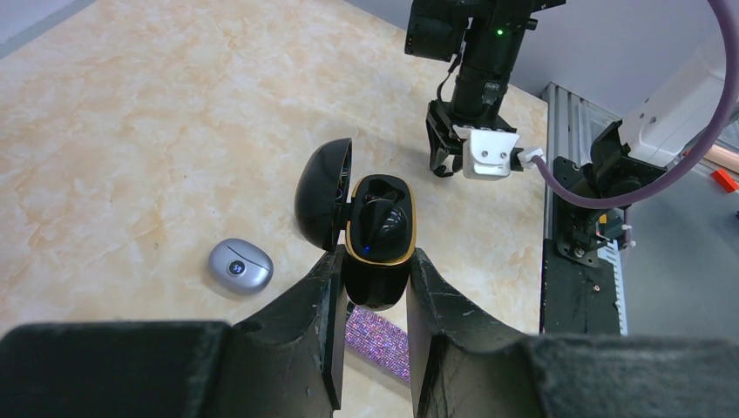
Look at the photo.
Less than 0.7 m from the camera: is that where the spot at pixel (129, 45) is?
Yes.

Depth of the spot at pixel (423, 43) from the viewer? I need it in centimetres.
About 39.6 cm.

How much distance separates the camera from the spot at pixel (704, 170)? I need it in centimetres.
About 77.7 cm.

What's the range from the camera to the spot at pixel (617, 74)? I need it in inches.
About 28.3 in.

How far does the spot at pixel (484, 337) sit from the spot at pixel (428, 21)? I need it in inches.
About 15.1 in.

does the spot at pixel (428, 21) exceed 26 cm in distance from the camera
Yes.

